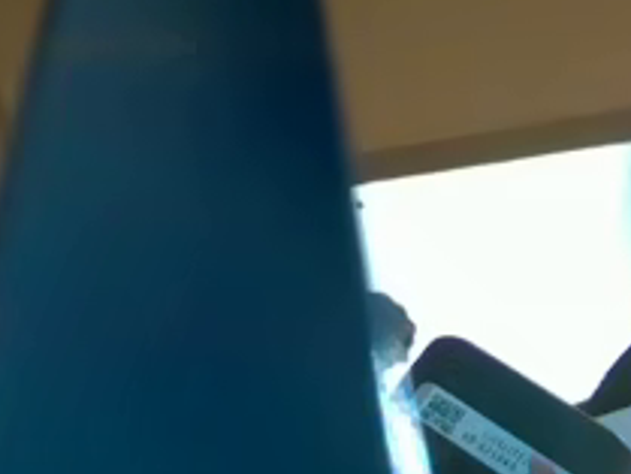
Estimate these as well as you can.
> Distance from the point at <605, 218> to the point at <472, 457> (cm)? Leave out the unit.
305.7
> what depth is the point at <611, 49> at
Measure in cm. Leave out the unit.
90.4
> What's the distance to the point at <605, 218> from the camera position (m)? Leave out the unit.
3.108
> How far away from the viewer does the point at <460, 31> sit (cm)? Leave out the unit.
88.4
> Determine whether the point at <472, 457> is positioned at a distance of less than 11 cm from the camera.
no
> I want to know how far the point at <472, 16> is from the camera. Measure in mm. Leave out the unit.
872
